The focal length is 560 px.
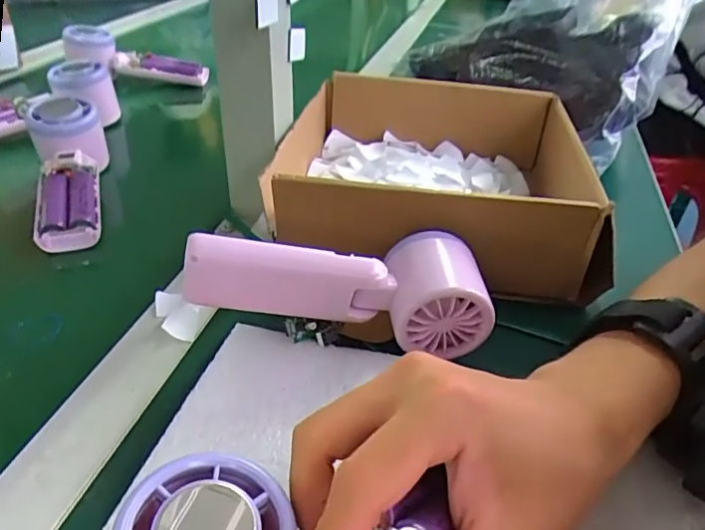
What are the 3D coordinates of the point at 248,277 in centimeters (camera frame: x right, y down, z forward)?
(-5.4, 0.6, 28.9)

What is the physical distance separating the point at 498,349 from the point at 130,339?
219 millimetres

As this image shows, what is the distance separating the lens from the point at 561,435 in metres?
0.19

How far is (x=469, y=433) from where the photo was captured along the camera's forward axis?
6.83 inches

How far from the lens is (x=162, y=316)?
340 mm

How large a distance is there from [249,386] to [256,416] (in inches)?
0.81

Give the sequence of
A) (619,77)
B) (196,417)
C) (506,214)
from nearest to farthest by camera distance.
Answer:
(196,417), (506,214), (619,77)

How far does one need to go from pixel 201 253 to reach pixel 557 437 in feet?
0.59

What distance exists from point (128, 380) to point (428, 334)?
0.538 feet

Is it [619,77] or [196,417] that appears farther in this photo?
[619,77]

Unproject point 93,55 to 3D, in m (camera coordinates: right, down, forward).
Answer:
(-0.309, -0.250, 0.664)

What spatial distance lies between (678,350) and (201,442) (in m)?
0.22

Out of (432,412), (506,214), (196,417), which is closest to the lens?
(432,412)

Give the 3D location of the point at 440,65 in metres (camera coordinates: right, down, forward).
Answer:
(0.095, -0.215, 0.601)

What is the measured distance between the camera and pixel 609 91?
476 millimetres

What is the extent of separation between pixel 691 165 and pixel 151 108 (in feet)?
3.89

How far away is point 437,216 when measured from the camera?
1.082 feet

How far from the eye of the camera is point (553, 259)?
34.1cm

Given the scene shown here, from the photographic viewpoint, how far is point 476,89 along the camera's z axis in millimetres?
470

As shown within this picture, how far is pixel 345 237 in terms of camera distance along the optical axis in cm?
35.2

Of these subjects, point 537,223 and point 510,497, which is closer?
point 510,497

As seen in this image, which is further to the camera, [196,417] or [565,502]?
[196,417]

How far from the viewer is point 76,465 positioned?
25.8 centimetres
